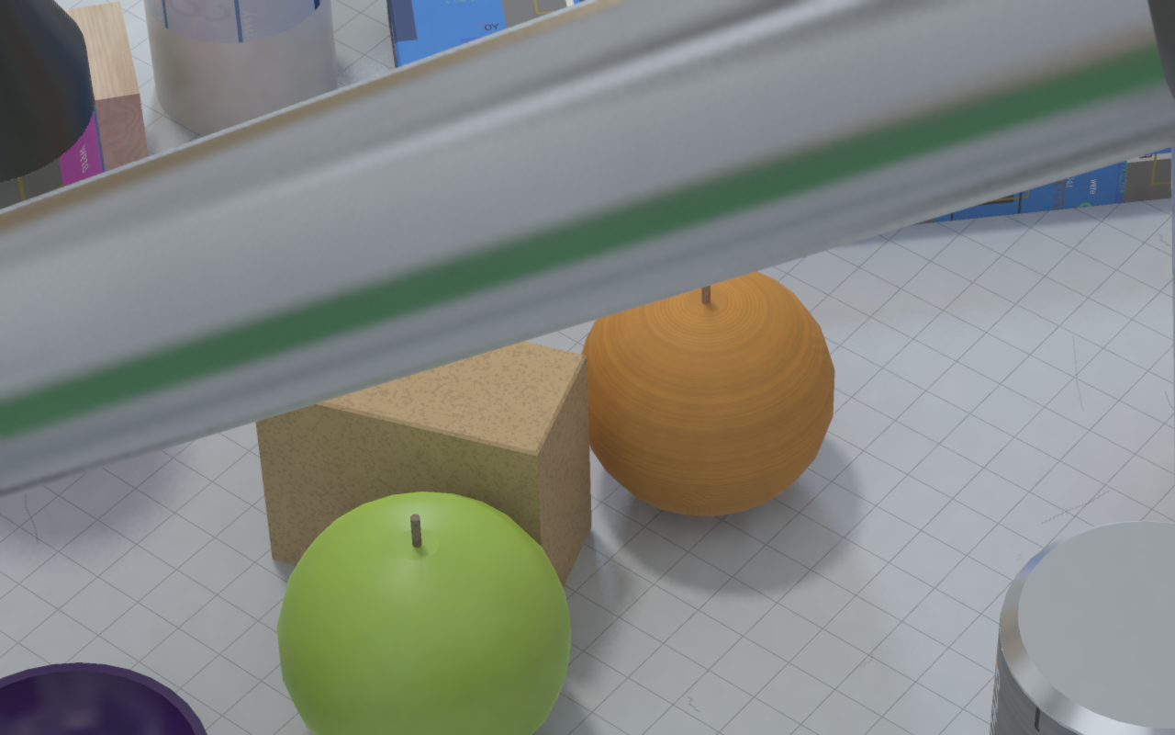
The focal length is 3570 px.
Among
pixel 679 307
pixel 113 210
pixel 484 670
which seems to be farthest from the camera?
pixel 679 307

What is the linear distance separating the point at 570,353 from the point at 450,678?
11.0 cm

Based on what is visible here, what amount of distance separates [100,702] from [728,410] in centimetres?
18.9

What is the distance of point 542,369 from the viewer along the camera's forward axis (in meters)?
0.974

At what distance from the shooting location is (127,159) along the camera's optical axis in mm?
1113

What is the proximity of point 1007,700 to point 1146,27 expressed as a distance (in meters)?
0.384

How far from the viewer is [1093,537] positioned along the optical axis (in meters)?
0.871

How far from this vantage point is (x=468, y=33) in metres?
1.154

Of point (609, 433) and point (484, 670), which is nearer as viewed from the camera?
point (484, 670)

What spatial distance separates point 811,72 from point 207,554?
0.533 meters

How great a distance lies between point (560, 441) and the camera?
0.971 m

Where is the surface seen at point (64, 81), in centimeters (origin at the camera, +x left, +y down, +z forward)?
(14.3, -7.8, 97.7)

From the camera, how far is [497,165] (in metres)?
0.547

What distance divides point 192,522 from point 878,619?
20.0 cm

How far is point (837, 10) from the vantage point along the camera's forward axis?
51.6 cm

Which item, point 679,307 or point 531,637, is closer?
point 531,637

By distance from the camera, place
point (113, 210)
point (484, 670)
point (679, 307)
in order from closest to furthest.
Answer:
point (113, 210) → point (484, 670) → point (679, 307)

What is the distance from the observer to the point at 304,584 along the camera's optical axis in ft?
3.059

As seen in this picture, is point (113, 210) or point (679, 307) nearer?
point (113, 210)

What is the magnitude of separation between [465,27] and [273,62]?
0.066 metres

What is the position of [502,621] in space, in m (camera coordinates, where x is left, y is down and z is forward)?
(0.022, 0.065, 0.920)

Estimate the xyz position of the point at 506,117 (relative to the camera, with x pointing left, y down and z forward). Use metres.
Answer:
(0.012, -0.038, 0.547)

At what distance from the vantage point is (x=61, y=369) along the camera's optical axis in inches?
23.48
